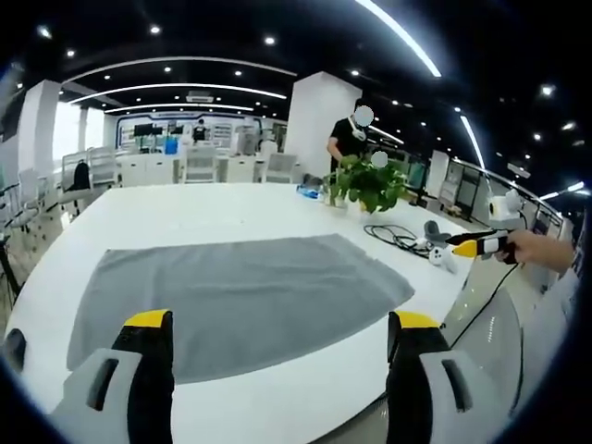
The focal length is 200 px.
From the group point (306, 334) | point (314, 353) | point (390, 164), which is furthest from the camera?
point (390, 164)

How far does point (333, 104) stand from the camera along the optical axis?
304.1 cm

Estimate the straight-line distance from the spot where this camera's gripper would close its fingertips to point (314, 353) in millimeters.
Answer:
187

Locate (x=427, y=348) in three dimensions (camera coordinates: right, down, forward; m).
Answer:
(0.064, 0.056, 0.059)

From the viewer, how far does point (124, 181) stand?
1.964 m

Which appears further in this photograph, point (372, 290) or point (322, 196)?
point (322, 196)

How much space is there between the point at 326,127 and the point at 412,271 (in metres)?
3.250

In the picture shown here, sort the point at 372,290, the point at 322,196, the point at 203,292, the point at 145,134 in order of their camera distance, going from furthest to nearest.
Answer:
the point at 145,134 > the point at 322,196 > the point at 372,290 > the point at 203,292

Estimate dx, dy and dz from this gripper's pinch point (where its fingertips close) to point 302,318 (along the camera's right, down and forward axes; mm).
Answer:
(27, 109, 181)

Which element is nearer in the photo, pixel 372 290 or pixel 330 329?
pixel 330 329

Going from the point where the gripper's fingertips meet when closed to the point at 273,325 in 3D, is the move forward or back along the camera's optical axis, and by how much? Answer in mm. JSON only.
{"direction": "forward", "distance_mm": 158}

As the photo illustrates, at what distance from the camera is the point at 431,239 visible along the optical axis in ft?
2.267

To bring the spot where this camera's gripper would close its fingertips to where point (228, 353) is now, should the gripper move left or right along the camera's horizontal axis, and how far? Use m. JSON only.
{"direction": "left", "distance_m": 0.080}

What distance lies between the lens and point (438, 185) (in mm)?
4257

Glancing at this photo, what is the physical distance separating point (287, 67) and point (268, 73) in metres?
0.588

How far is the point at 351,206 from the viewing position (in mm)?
1043

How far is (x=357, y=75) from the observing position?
2821mm

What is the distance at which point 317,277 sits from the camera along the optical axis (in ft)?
1.390

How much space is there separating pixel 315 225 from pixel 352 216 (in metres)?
0.261

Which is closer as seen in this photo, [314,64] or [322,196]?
[322,196]

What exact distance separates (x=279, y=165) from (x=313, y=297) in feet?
9.409

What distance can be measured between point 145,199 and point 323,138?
309.6 cm

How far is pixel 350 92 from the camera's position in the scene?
120.99 inches

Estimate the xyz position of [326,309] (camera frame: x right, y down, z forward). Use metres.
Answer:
(0.069, 0.156, 0.333)

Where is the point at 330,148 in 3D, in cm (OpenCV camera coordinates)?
(40.0, -72.1, 173.2)

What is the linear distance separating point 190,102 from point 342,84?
184.50 inches

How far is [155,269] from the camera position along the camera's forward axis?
1.107ft
